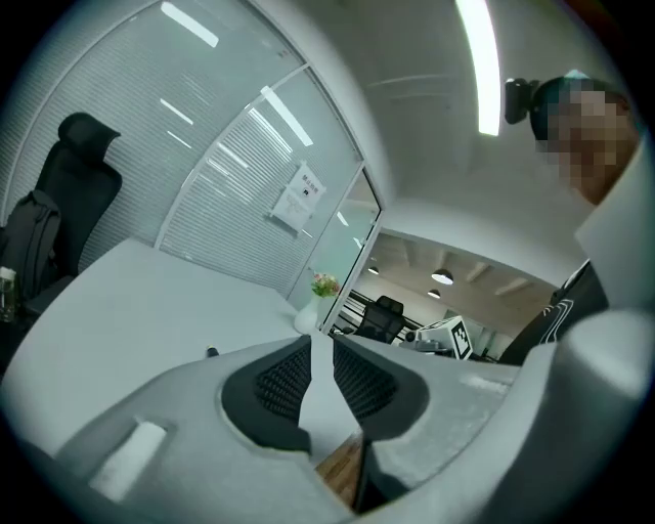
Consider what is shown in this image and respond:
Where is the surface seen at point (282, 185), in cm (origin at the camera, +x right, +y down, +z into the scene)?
(-32.5, -55.2, 104.7)

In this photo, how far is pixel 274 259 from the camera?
3.944ft

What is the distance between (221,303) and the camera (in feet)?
1.871

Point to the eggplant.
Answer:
(210,352)

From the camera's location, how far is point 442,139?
1.727 metres

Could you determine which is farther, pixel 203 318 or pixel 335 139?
pixel 335 139

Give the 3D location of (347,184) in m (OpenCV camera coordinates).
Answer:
(0.216, -0.813, 1.544)

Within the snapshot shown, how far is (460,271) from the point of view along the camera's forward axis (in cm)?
495.5

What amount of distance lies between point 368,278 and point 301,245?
5.589 meters

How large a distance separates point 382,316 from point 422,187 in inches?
88.46

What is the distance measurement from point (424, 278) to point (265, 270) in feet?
21.038

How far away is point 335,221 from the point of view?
1628 millimetres

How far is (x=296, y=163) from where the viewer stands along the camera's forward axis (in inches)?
41.46

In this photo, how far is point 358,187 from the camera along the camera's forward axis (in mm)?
1781

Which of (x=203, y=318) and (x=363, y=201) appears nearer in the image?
(x=203, y=318)

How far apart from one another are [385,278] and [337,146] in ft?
19.131

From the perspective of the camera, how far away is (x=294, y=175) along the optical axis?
1076mm

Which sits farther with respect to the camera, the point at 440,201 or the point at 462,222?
the point at 440,201
